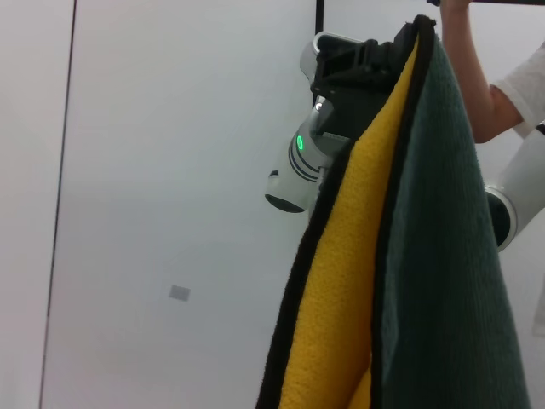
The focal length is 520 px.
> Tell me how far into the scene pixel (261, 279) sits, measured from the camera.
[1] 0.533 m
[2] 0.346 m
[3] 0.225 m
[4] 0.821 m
[4] 0.821 m
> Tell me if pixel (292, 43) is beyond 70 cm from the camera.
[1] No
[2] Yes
[2] Yes
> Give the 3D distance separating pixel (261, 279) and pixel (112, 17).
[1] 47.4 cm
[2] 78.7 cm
[1] 47.4 cm
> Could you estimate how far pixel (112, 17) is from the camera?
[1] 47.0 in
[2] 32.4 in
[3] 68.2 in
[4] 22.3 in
[2] 32.4 in
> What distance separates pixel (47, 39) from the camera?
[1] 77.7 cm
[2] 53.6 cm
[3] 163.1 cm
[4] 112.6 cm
[1] 77.7 cm
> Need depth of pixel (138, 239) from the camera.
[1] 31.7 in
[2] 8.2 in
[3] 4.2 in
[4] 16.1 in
[1] 31.7 in
